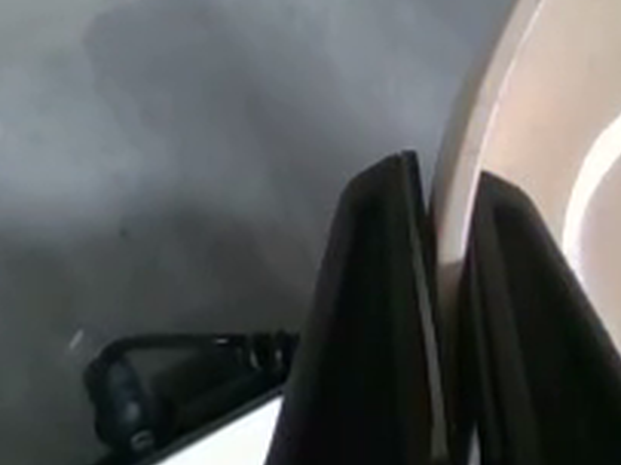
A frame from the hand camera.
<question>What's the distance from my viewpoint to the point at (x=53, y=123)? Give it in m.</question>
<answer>~0.670 m</answer>
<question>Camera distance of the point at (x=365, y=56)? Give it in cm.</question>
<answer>~76.2 cm</answer>
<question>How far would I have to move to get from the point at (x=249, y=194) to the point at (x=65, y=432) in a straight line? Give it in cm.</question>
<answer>~20.6 cm</answer>
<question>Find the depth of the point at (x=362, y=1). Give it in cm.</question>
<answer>~76.5 cm</answer>
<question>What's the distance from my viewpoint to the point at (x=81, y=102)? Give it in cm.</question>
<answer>~67.8 cm</answer>
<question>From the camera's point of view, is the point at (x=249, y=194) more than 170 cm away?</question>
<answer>no</answer>
